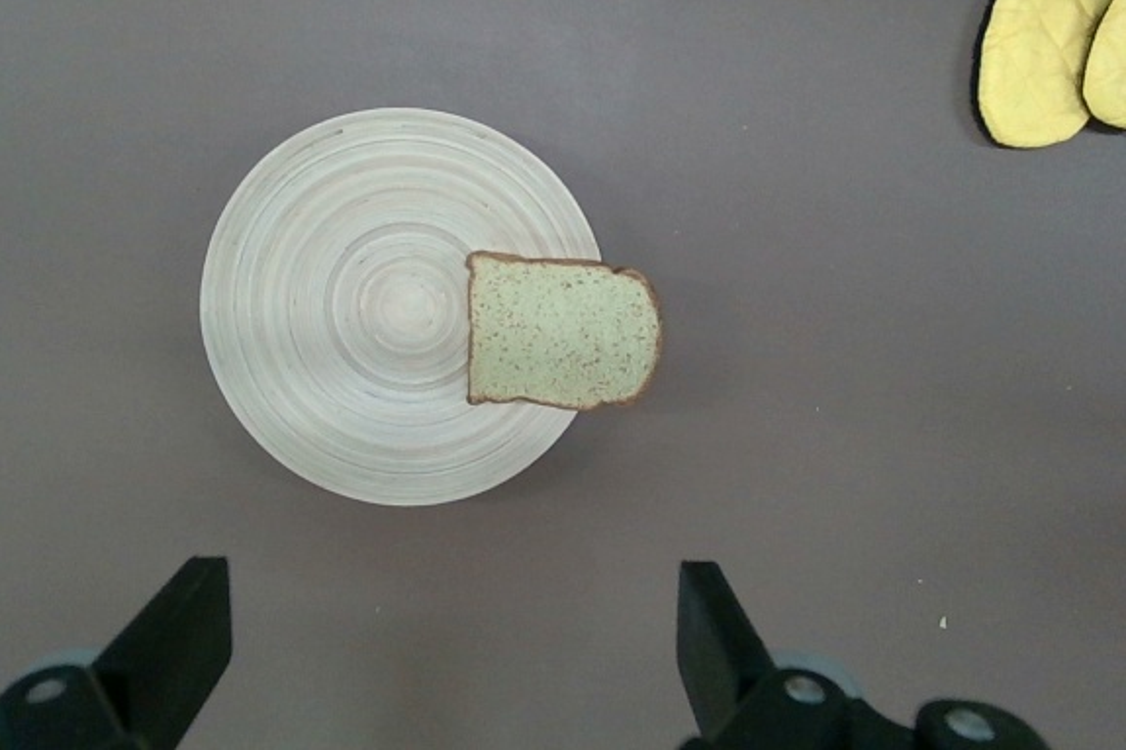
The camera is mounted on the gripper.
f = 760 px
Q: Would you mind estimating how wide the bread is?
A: Maybe 138 mm.
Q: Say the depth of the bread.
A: Depth: 547 mm.
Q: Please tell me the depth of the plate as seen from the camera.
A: 576 mm, roughly.
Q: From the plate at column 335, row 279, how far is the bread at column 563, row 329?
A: My estimate is 176 mm.
